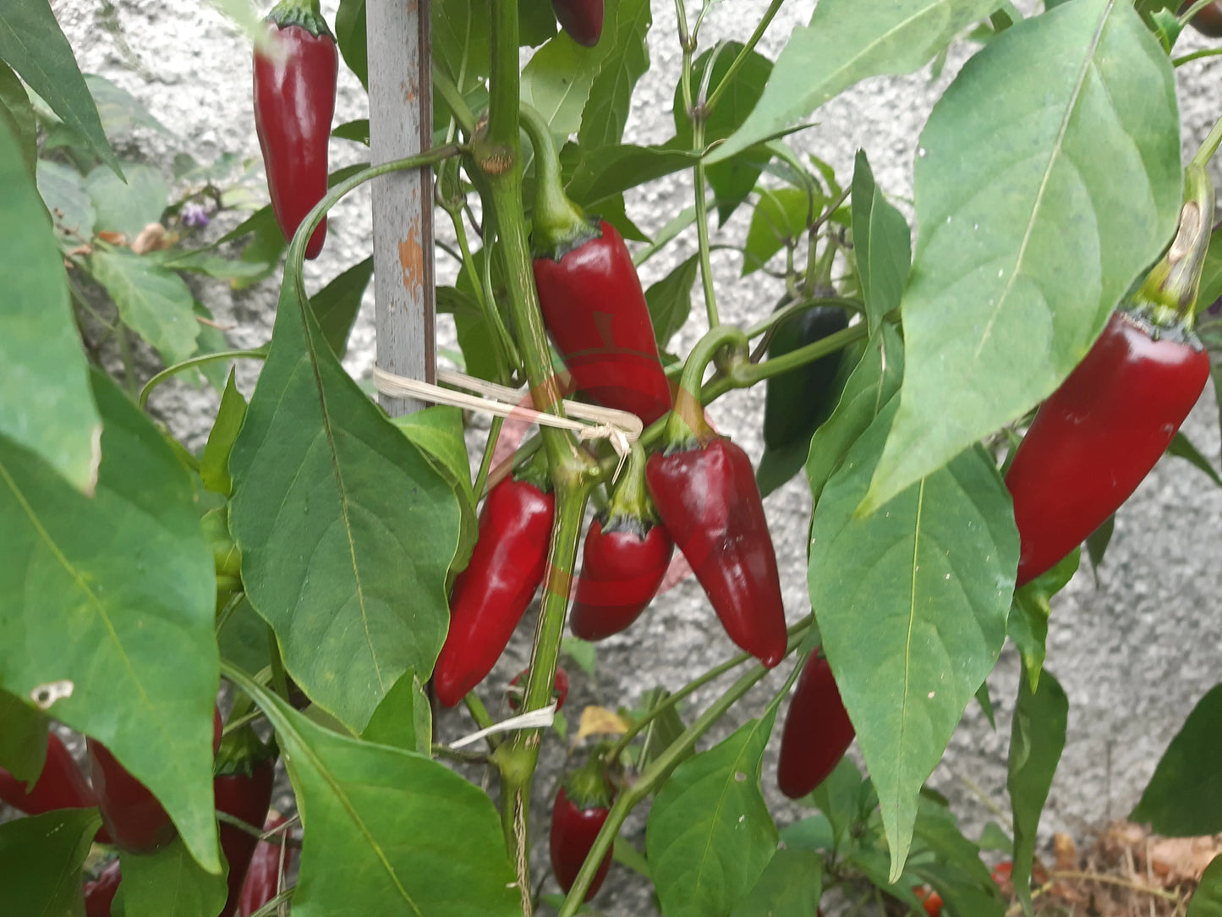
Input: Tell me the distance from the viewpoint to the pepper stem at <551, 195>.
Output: Roughly 0.306 metres.
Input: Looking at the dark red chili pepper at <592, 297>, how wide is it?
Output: Close to 0.027 metres.
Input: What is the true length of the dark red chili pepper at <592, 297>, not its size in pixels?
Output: My estimate is 0.087 metres.
